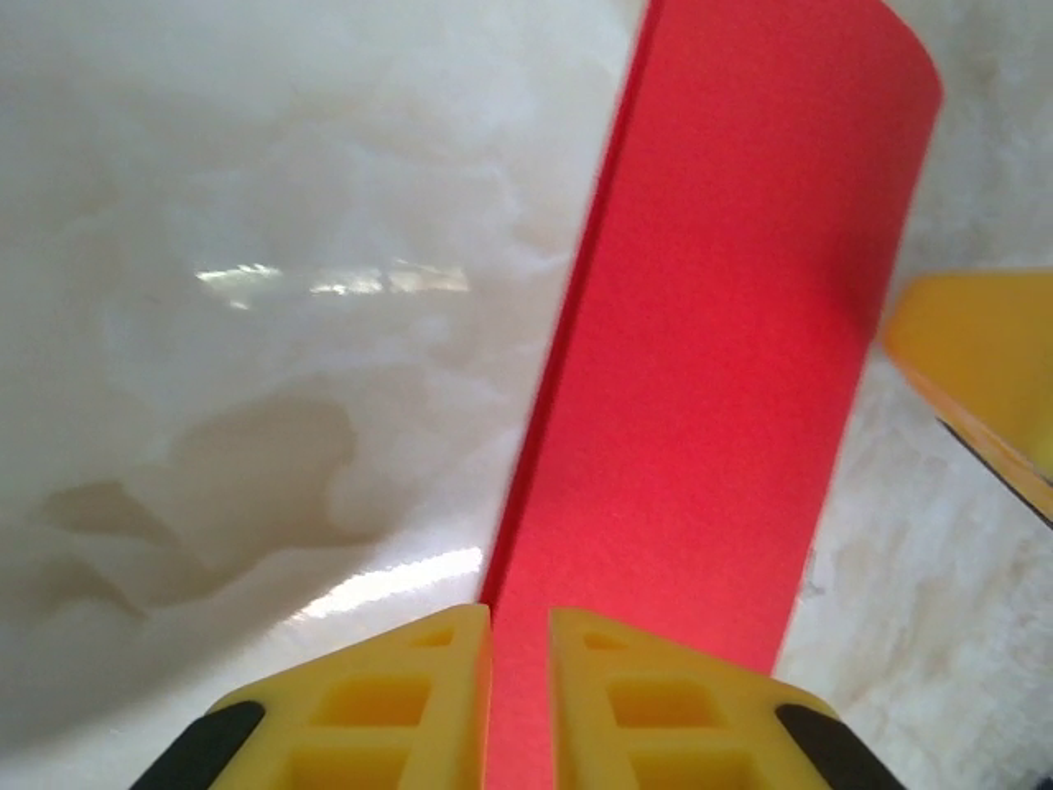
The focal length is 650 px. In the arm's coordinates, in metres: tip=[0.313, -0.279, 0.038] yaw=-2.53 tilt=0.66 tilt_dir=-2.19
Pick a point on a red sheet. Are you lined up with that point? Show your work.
Red sheet: at (769, 140)
Going straight down, the gripper lands at: (438, 568)
Gap right in the picture ≈ 0.079 m
Gap up in the picture ≈ 0.076 m
Picture right, in the arm's axes = (cos(yaw), sin(yaw)) = (cos(-2.53), sin(-2.53)) = (-0.819, -0.574)
Picture up, in the arm's axes = (-sin(yaw), cos(yaw)) = (0.574, -0.819)
Move = gap right × picture right + gap up × picture up = 0.079 × (-0.819, -0.574) + 0.076 × (0.574, -0.819) = (-0.021, -0.108) m
Goal = tip + move = (0.313, -0.279) + (-0.021, -0.108) = (0.292, -0.387) m
Distance to move = √((-0.021)² + (-0.108)²) = 0.110 m
Lined up (within 0.02 m)? 0.110 ≥ 0.02, so no
